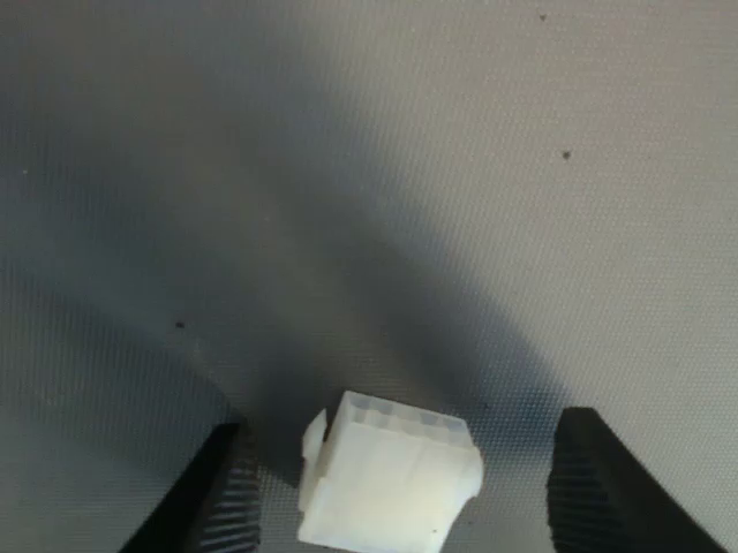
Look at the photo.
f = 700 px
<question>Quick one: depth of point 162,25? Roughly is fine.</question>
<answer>It's 9 cm away.</answer>
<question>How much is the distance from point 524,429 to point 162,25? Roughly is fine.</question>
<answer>Close to 9 cm.</answer>
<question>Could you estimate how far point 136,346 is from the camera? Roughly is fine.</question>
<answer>The camera is 11 cm from point 136,346.</answer>
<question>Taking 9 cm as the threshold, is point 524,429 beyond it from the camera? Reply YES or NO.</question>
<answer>YES</answer>
